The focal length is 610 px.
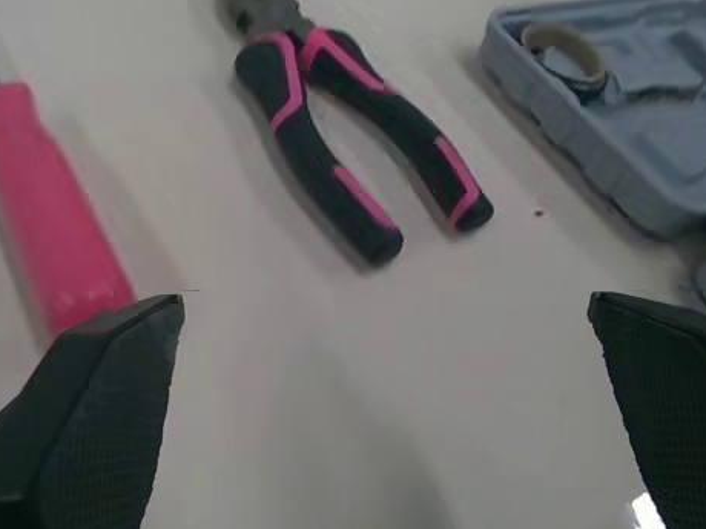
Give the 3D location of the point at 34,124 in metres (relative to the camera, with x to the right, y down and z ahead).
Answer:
(-0.082, -0.036, 0.151)

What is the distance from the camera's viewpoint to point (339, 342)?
6.21 inches

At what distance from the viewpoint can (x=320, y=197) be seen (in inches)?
7.09

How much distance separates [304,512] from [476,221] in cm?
10.5

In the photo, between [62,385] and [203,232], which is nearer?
[62,385]

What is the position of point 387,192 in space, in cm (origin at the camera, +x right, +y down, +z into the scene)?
(1.1, -2.3, 19.4)

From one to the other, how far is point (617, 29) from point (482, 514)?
9.39 inches

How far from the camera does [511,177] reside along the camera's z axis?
0.702ft

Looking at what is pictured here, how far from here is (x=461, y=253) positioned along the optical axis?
18.7 centimetres

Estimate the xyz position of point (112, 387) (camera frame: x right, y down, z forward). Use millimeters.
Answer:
(-29, 15, 71)

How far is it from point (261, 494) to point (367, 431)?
3.0 cm

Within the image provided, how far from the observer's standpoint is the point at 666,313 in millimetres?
85

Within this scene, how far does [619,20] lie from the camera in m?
0.286

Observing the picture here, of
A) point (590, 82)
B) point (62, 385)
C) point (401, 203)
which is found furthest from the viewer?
point (590, 82)

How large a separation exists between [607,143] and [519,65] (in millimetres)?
48

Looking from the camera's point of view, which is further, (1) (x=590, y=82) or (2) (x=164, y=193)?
(1) (x=590, y=82)

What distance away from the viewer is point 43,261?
12.8 cm

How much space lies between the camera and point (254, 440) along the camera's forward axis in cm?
13.5

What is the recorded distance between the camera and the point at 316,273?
16.8 centimetres

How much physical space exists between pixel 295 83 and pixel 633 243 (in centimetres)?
12.8

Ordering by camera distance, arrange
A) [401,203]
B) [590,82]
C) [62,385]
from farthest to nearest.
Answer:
1. [590,82]
2. [401,203]
3. [62,385]

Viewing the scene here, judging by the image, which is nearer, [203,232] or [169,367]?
[169,367]

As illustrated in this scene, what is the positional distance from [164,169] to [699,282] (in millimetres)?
175
